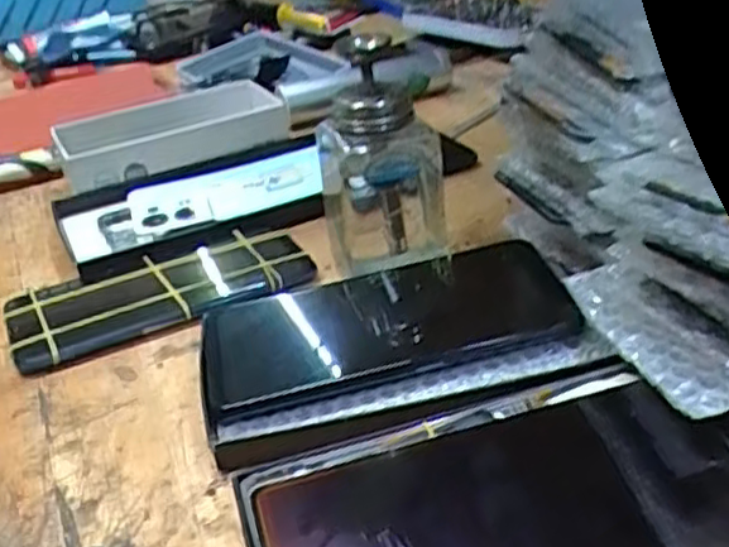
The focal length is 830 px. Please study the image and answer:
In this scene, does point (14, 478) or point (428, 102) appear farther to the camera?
point (428, 102)

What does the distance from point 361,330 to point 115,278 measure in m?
0.13

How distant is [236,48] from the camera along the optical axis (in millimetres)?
641

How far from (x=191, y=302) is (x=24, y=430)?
99mm

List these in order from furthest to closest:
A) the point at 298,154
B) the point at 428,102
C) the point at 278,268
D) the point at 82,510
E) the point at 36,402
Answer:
the point at 428,102 > the point at 298,154 > the point at 278,268 > the point at 36,402 > the point at 82,510

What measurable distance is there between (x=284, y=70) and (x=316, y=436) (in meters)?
0.39

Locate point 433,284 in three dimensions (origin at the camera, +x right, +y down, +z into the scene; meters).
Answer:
(0.036, 0.006, 0.431)

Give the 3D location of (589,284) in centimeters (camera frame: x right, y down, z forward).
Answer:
(8.9, 0.5, 32.7)

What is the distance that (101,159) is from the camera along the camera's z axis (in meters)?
0.52

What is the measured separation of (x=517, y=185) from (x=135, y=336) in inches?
7.87

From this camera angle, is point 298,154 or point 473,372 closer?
point 473,372

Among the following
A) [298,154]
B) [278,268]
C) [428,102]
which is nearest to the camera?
[278,268]

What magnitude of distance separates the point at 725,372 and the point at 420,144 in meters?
0.17

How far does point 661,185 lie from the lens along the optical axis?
0.28m

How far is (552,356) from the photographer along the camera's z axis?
0.33 meters

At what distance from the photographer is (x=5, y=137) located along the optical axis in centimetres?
76.4

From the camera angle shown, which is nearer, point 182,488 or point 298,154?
point 182,488

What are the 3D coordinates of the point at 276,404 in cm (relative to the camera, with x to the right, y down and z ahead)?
(-3.5, 5.2, 33.0)

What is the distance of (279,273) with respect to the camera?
0.43 meters

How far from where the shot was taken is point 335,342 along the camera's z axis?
1.413 ft

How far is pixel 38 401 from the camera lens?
0.38 metres

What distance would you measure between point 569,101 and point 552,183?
41 mm

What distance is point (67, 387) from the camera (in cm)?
38.4
